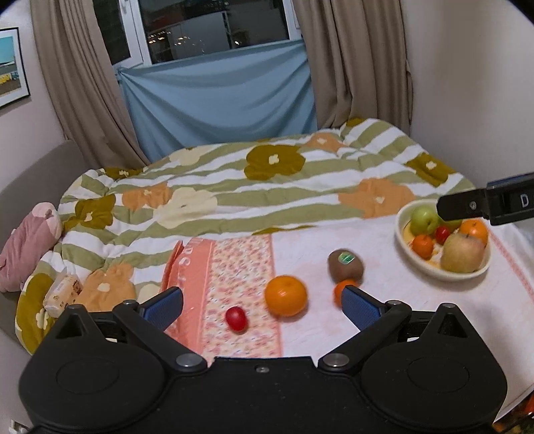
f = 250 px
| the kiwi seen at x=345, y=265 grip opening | 54 millimeters. |
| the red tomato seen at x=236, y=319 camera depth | 315 millimeters. |
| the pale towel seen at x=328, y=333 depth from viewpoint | 299 millimeters. |
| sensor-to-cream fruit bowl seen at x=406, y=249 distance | 339 millimeters. |
